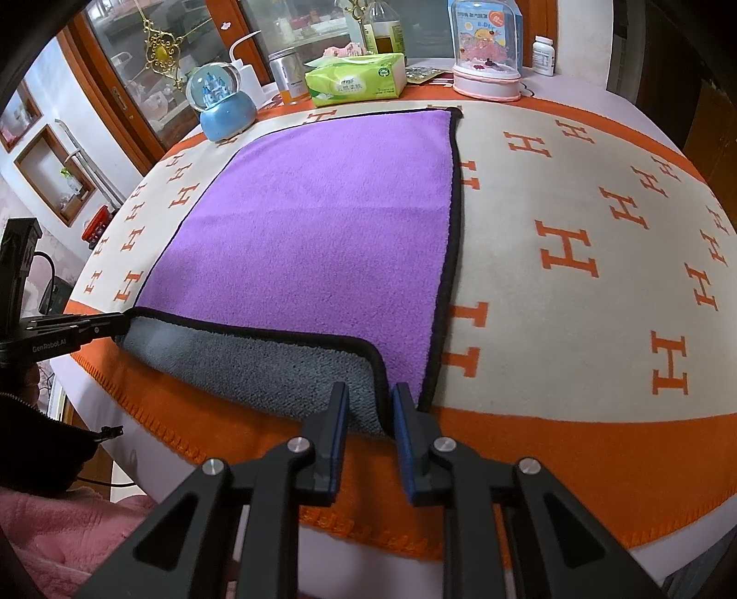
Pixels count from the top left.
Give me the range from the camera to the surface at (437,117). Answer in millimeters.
251 millimeters
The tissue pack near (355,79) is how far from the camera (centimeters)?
28.9 centimeters
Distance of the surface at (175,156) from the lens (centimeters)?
42.4 centimeters
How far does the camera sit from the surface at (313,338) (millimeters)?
147 millimeters
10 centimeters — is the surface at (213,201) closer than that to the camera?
No
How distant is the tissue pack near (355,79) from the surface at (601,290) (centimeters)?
38.7 centimeters
